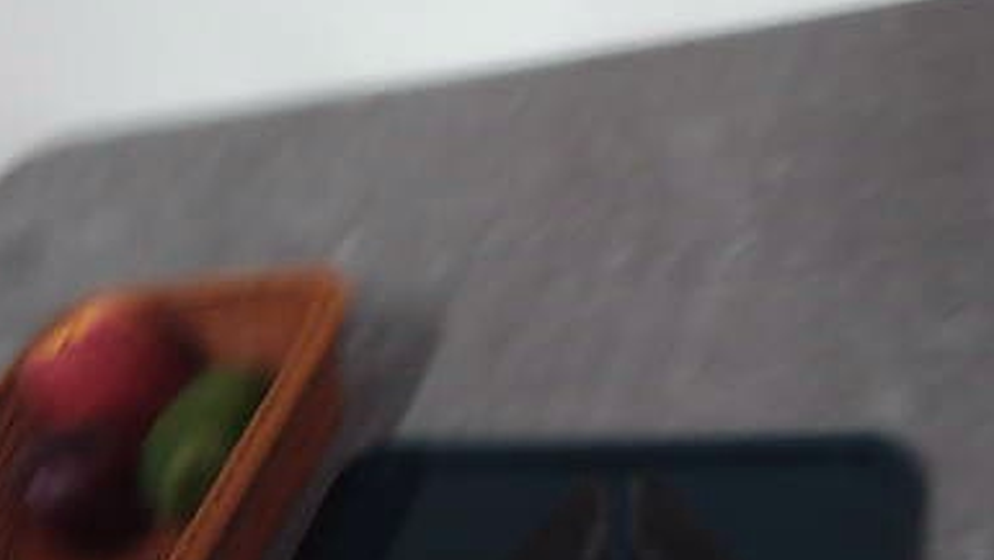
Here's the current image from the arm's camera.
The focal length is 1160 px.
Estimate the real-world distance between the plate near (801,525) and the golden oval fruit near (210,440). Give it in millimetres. 262 millimetres or so.
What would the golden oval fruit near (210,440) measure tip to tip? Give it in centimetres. I'd put the golden oval fruit near (210,440) at 6.9 centimetres.
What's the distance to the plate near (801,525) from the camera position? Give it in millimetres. Somewhere near 445 millimetres.
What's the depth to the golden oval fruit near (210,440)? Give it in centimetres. 51.8 centimetres from the camera.
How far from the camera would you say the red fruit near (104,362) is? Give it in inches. About 22.4 inches from the camera.
